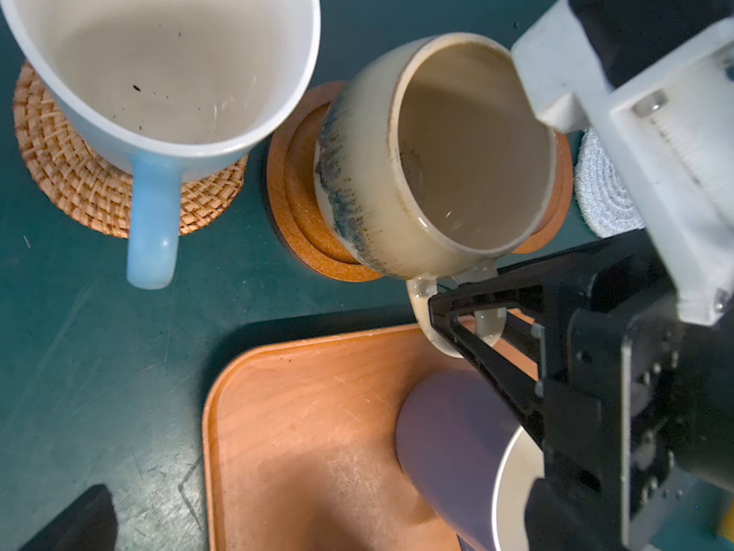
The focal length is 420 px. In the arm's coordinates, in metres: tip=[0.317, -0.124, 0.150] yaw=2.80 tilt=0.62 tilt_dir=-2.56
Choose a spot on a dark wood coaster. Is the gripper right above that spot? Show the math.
Dark wood coaster: at (297, 211)
Spot straight below the gripper: (220, 343)
Error right in the picture ≈ 0.039 m
Error up in the picture ≈ 0.066 m
Picture right, in the arm's axes = (cos(yaw), sin(yaw)) = (cos(2.80), sin(2.80)) = (-0.942, 0.335)
Picture up, in the arm's axes = (-sin(yaw), cos(yaw)) = (-0.335, -0.942)
Move = error right * picture right + error up * picture up = 0.039 * (-0.942, 0.335) + 0.066 * (-0.335, -0.942) = (-0.059, -0.049) m
New position = tip + move = (0.317, -0.124) + (-0.059, -0.049) = (0.258, -0.173) m
Distance to move = sqrt((-0.059)^2 + (-0.049)^2) = 0.077 m
Lined up (within 0.02 m)? 0.077 >= 0.02, so no
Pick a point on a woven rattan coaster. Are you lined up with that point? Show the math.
Woven rattan coaster: at (67, 174)
Spot straight below the gripper: (220, 343)
Error right in the picture ≈ -0.070 m
Error up in the picture ≈ 0.080 m
Picture right, in the arm's axes = (cos(yaw), sin(yaw)) = (cos(2.80), sin(2.80)) = (-0.942, 0.335)
Picture up, in the arm's axes = (-sin(yaw), cos(yaw)) = (-0.335, -0.942)
Move = error right * picture right + error up * picture up = -0.070 * (-0.942, 0.335) + 0.080 * (-0.335, -0.942) = (0.039, -0.099) m
New position = tip + move = (0.317, -0.124) + (0.039, -0.099) = (0.356, -0.223) m
Distance to move = sqrt(0.039^2 + (-0.099)^2) = 0.106 m
Lined up (within 0.02 m)? 0.106 >= 0.02, so no
